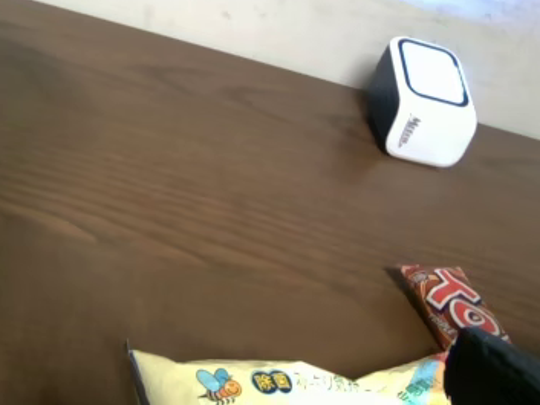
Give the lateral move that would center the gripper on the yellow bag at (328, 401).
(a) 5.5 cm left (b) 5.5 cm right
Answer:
b
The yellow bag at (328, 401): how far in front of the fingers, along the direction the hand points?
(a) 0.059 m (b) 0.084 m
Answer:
b
